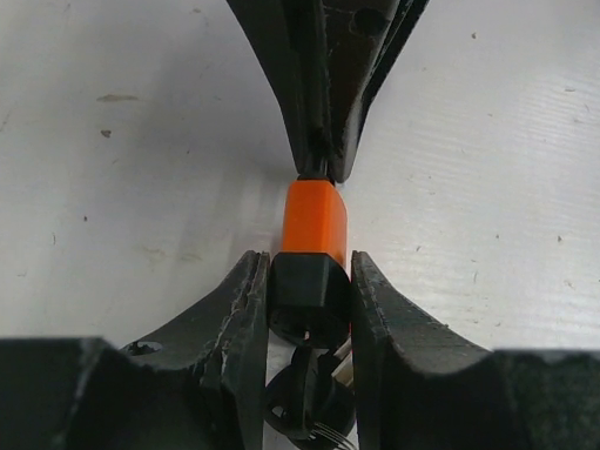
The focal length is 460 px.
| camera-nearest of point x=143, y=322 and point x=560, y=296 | point x=143, y=322 |
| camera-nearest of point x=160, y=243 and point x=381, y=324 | point x=381, y=324 |
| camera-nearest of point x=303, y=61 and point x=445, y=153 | point x=303, y=61 |
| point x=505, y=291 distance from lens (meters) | 0.181 |
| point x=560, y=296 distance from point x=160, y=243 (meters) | 0.159 |
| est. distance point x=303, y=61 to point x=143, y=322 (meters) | 0.099 |
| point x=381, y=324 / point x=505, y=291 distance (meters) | 0.116 |
